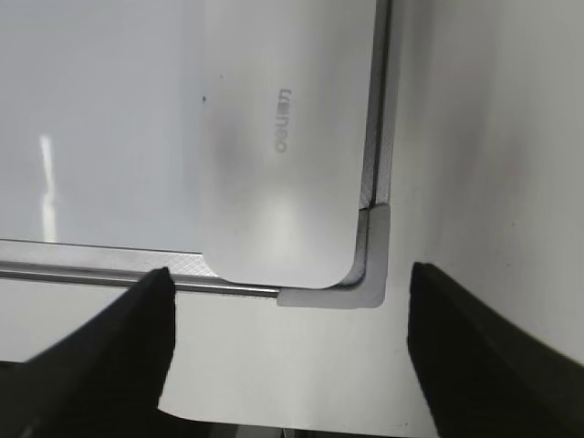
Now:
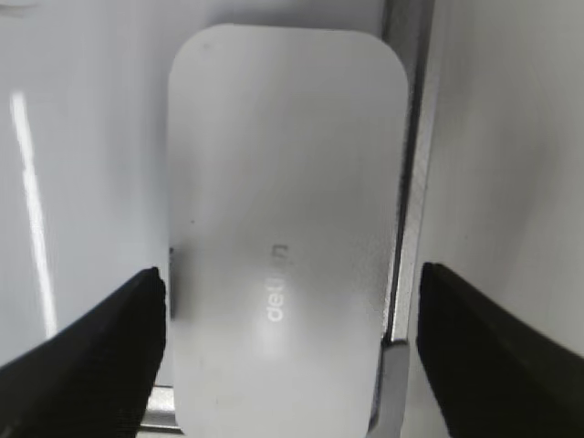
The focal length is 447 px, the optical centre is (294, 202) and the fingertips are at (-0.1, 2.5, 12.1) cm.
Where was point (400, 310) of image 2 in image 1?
[382, 176]
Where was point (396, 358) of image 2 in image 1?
[379, 215]
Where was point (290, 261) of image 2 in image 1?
[293, 102]
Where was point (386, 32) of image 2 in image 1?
out of view
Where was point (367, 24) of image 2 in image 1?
out of view
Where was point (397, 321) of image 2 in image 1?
[380, 186]
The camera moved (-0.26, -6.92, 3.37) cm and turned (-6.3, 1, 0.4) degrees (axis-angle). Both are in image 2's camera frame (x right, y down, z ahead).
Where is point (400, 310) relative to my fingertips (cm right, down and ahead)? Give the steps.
In image 1: (382, 176)
Lens distortion: small
Without the rotation = (382, 176) rotated by (6.3, -1, -0.4) degrees = (375, 126)
Shift in y = 126 - 310 = -184 px
Pixels from centre = 126 - 202 = -76 px
Depth = (focal length × move down - pixels from centre × move ahead) / shift = (447 × (-6.92) - (-76) × 3.37) / (-184) = (-3093.24 - (-256.12)) / (-184) = -2837.12 / (-184) = 15.4 cm
Right of the camera = (x - centre x) × depth / focal length = (400 - 294) × 15.4 / 447 = 3.7 cm
Down from the camera = (y - centre y) × depth / focal length = (310 - 202) × 15.4 / 447 = 3.7 cm
From the fingertips = (right, down, depth) - fingertips = (3.7, 3.7, 15.4) - (-0.1, 2.5, 12.1) = (3.8, 1.2, 3.3) cm
Between the fingers? no
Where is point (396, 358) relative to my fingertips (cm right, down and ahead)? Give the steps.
In image 1: (379, 215)
Lens distortion: small
Without the rotation = (379, 215) rotated by (6.3, -1, -0.4) degrees = (371, 165)
Shift in y = 165 - 358 = -193 px
Pixels from centre = 165 - 202 = -37 px
Depth = (focal length × move down - pixels from centre × move ahead) / shift = (447 × (-6.92) - (-37) × 3.37) / (-193) = (-3093.24 - (-124.69)) / (-193) = -2968.55 / (-193) = 15.4 cm
Right of the camera = (x - centre x) × depth / focal length = (396 - 294) × 15.4 / 447 = 3.5 cm
Down from the camera = (y - centre y) × depth / focal length = (358 - 202) × 15.4 / 447 = 5.4 cm
From the fingertips = (right, down, depth) - fingertips = (3.5, 5.4, 15.4) - (-0.1, 2.5, 12.1) = (3.6, 2.9, 3.3) cm
Between the fingers? no
